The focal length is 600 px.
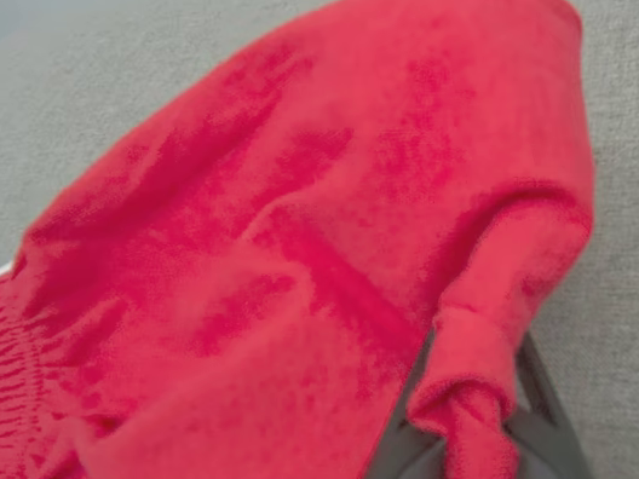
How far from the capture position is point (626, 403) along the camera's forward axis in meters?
0.117

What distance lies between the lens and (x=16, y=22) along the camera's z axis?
1.041 meters

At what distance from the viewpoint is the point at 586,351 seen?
127mm

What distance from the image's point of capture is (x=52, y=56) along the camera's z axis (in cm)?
41.6

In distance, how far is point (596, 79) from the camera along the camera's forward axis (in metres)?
0.169

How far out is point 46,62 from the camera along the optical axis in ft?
1.362

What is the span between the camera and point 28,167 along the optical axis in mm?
334

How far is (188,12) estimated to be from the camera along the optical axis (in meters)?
0.347
